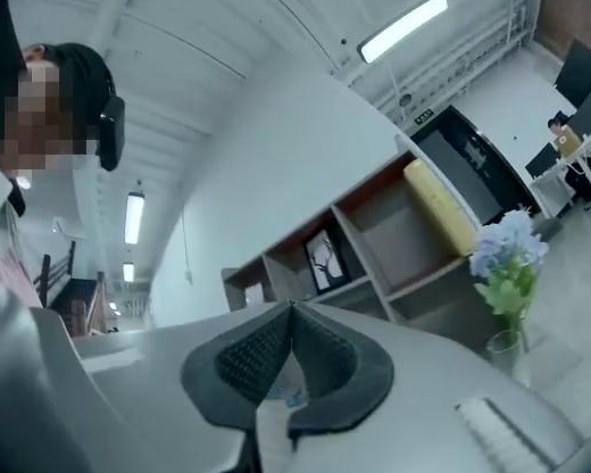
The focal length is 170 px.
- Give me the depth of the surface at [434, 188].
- 0.298 meters
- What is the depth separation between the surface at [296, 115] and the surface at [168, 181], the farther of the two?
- 1.140 meters
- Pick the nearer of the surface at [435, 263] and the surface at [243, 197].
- The surface at [435, 263]
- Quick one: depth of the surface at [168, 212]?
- 2.362 meters
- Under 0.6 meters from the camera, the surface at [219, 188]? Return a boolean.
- False
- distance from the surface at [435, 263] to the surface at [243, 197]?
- 0.982 meters
